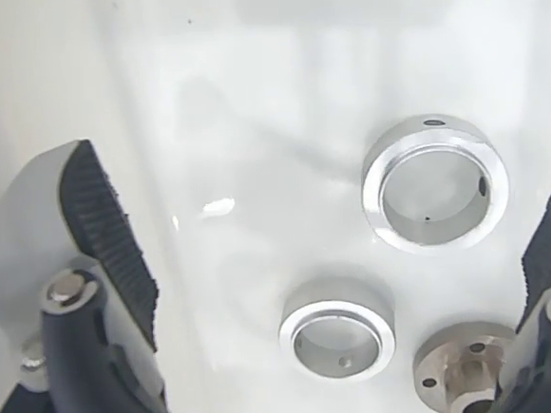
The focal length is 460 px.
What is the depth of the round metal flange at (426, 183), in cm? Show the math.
True size ≈ 4.8 cm
Edge pixels: (362, 183), (507, 183)
Apparent size = 507 − 362 = 145 px
Distance from the camera = focal length × true size ÷ apparent size = 460 × 4.8 ÷ 145 = 15.2 cm
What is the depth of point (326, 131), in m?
0.163
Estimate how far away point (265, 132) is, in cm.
16.4
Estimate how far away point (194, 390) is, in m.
0.231
